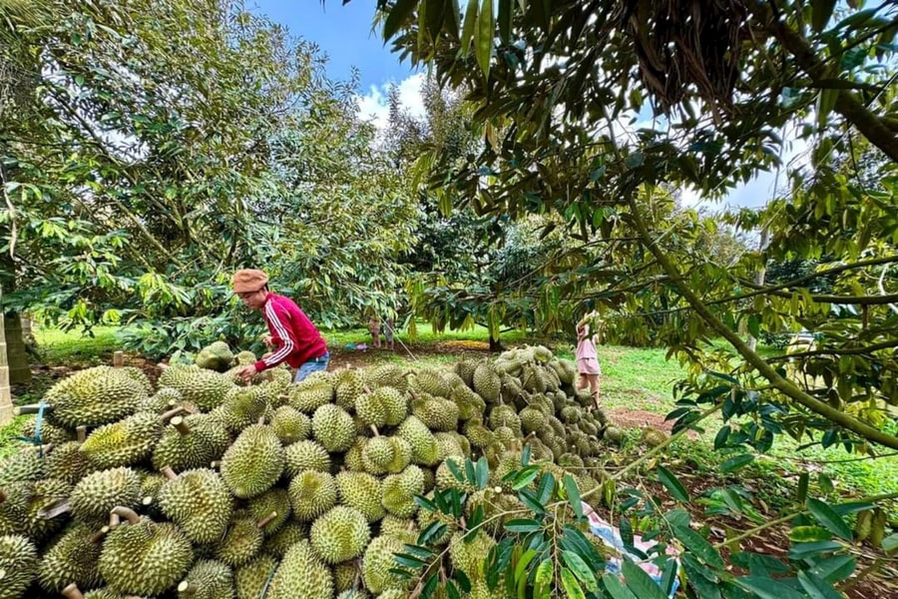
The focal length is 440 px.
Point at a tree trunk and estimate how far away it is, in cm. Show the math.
Position in the image: (16, 350)
Opposite edges: (11, 312), (21, 383)
Apparent span = sqrt((21 - 11)**2 + (383 - 312)**2) = 72 px
Actual span ~ 68.9 cm
Depth = focal length * actual span / apparent span = 440 * 68.9 / 72 = 421.1 cm
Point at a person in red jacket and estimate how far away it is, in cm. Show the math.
Position in the image: (281, 328)
Opposite edges: (240, 270), (311, 372)
Apparent span = sqrt((311 - 240)**2 + (372 - 270)**2) = 124 px
Actual span ~ 75.1 cm
Depth = focal length * actual span / apparent span = 440 * 75.1 / 124 = 266.5 cm
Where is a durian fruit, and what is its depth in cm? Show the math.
Position in the image: (95, 396)
Opposite edges: (52, 404), (146, 387)
Apparent span = sqrt((146 - 52)**2 + (404 - 387)**2) = 96 px
Actual span ~ 30.7 cm
Depth = focal length * actual span / apparent span = 440 * 30.7 / 96 = 140.7 cm
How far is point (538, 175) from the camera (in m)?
1.786
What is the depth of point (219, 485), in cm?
137.1
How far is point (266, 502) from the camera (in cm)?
144.8
